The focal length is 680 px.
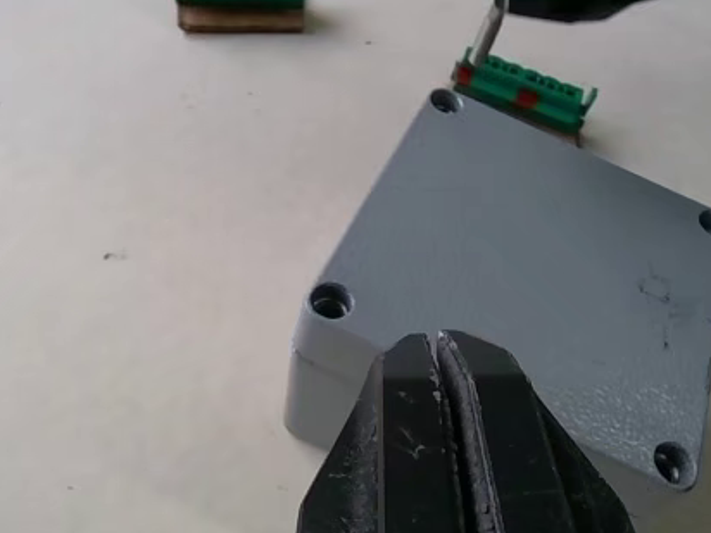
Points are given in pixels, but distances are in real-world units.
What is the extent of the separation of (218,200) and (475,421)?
0.485ft

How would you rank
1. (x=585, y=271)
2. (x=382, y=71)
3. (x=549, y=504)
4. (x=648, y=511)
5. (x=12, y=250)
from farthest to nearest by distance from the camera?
(x=382, y=71) → (x=12, y=250) → (x=585, y=271) → (x=648, y=511) → (x=549, y=504)

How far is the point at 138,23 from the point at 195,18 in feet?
0.065

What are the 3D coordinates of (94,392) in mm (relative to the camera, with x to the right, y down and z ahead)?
(-63, 31, 164)

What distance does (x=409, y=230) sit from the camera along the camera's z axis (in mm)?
135

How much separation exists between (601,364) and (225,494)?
0.089 m

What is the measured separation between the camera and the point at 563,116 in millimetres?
236

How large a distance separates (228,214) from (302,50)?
0.080m

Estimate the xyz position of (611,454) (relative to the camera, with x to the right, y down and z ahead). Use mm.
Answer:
(45, 33, 116)

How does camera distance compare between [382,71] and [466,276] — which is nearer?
[466,276]

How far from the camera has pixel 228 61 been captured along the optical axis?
0.782 feet

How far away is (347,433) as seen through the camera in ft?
0.242

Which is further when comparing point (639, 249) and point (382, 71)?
point (382, 71)

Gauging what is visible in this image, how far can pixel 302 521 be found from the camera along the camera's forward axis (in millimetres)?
64

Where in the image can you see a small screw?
(484, 45)

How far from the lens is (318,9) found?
262 millimetres

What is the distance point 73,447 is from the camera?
15.6 centimetres

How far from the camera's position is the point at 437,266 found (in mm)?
129
